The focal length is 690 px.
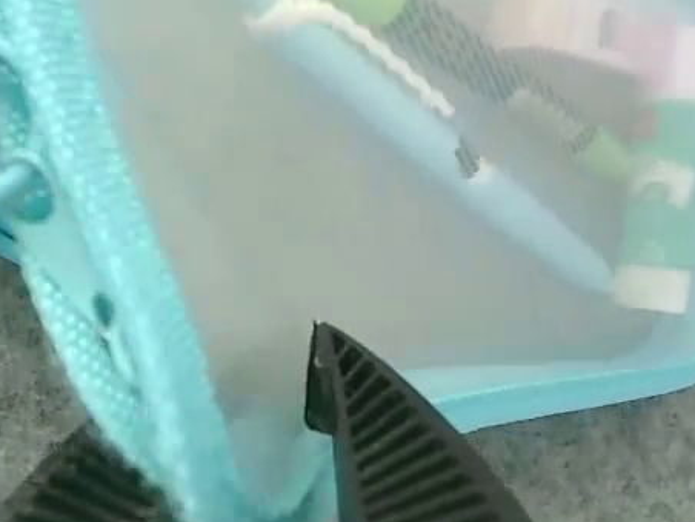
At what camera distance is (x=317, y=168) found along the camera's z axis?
16.7 cm

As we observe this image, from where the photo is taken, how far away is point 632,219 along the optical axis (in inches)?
7.35

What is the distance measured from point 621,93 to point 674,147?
0.78 inches

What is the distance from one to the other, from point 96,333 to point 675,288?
0.16m

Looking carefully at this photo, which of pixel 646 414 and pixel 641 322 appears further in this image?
pixel 646 414

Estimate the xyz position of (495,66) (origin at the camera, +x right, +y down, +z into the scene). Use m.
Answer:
(0.039, -0.050, 0.181)

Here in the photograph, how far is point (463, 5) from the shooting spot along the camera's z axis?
0.586 feet

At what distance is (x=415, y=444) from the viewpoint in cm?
9.0

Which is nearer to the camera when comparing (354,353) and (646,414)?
(354,353)

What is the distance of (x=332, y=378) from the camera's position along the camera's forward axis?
10.1 cm

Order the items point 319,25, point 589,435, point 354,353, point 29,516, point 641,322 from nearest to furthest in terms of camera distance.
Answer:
point 29,516, point 354,353, point 319,25, point 641,322, point 589,435

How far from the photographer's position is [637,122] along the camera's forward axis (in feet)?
0.61

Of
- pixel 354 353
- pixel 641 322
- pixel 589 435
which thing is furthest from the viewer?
pixel 589 435

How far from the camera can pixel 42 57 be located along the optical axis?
8.6 cm

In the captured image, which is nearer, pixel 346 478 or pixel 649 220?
pixel 346 478

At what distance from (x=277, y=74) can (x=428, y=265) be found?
0.06 meters

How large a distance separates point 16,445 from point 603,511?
17.3 centimetres

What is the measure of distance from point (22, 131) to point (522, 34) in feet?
0.45

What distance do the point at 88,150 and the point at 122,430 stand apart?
0.03 m

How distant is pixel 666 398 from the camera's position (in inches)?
8.69

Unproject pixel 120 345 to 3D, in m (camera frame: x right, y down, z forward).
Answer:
(-0.027, 0.010, 0.083)

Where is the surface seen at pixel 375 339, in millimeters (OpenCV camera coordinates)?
(7, 19, 166)

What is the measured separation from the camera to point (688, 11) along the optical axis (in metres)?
0.19
